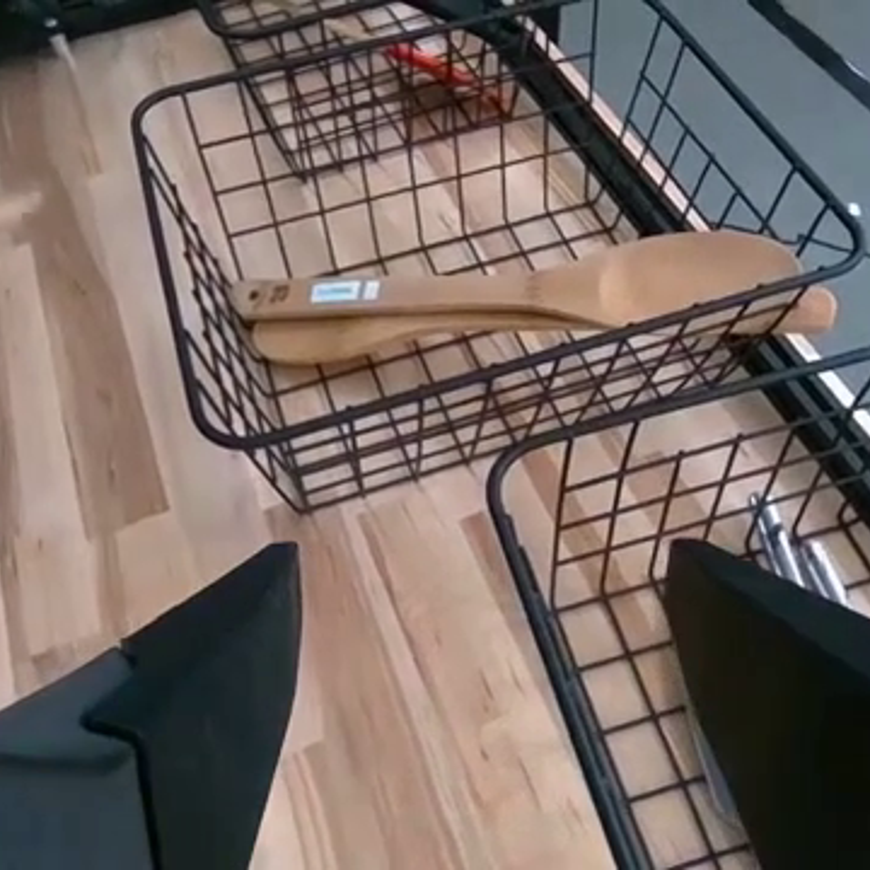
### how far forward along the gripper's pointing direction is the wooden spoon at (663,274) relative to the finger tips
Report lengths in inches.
Approximately 11.0 inches.

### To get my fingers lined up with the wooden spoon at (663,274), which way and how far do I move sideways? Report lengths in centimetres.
10.4 centimetres right.

